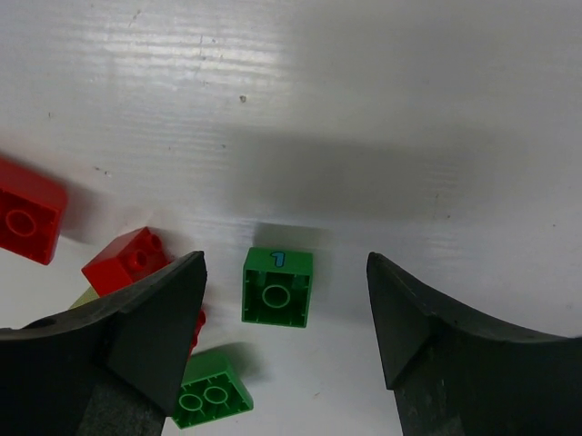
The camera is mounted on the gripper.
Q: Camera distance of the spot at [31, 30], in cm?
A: Looks like 14.5 cm.
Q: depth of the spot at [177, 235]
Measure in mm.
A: About 179 mm.
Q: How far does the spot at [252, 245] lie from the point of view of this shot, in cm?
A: 18.0 cm or so.
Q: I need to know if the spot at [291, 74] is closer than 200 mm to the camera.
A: Yes
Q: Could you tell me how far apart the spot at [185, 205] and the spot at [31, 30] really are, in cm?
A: Roughly 9.4 cm in a straight line.
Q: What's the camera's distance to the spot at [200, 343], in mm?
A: The depth is 206 mm.
